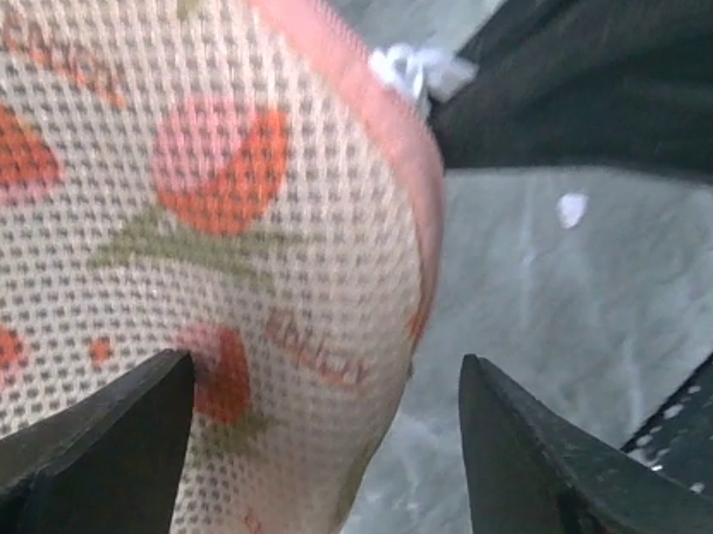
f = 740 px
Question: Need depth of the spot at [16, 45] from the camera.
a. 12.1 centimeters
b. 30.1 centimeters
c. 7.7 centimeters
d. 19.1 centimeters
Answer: a

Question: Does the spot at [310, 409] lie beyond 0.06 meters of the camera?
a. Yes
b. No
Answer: a

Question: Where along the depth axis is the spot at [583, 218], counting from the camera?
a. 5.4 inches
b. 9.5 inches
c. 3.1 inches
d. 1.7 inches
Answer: b

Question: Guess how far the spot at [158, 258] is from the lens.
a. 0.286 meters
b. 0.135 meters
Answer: b

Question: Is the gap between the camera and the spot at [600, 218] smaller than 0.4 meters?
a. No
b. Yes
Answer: b

